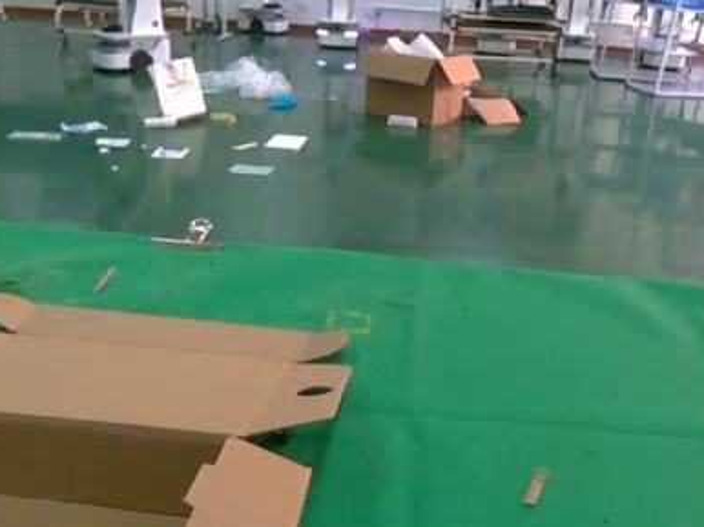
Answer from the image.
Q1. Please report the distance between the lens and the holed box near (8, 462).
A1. About 41.4 cm.

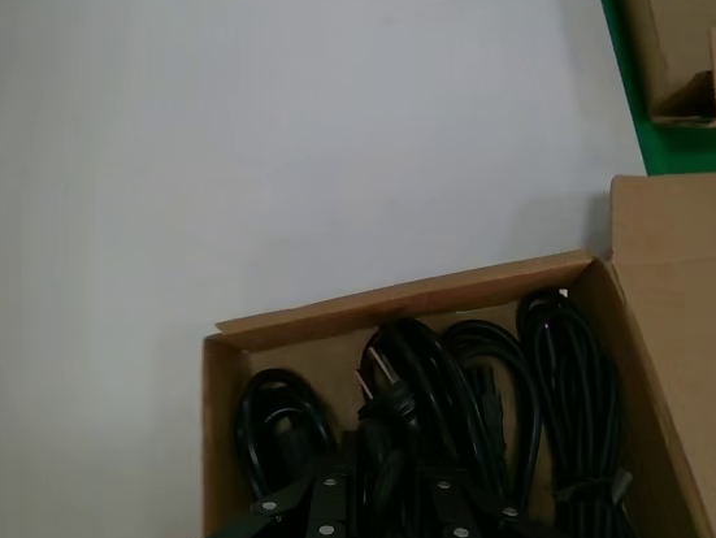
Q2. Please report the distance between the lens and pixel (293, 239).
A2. About 29.7 cm.

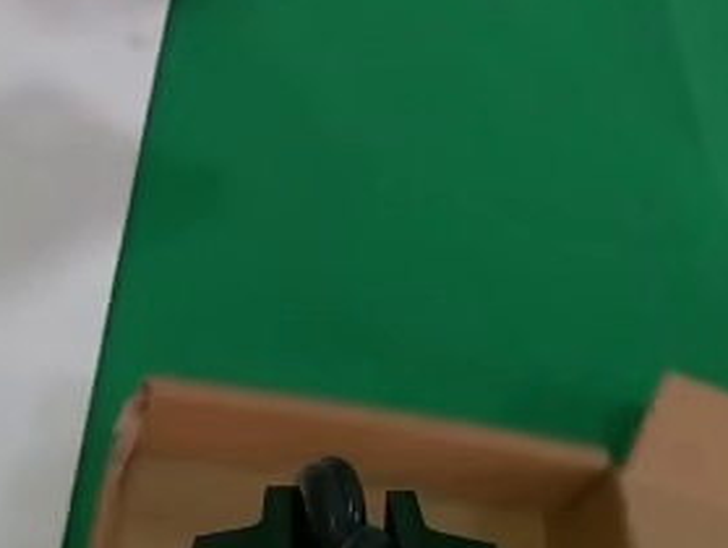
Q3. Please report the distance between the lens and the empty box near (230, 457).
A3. About 39.6 cm.

